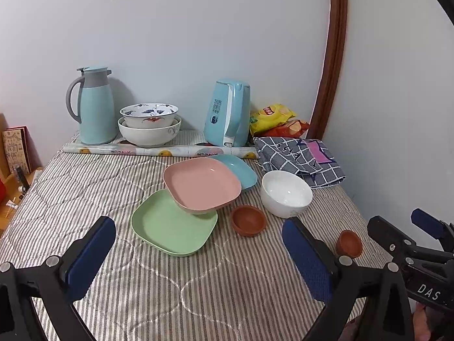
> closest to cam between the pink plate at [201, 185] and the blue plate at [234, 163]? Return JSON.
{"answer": "pink plate"}
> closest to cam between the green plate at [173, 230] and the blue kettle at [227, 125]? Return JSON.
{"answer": "green plate"}
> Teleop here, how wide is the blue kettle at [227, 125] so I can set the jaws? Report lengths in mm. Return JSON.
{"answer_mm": 127}
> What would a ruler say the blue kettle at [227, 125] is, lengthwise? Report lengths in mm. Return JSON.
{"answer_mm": 200}
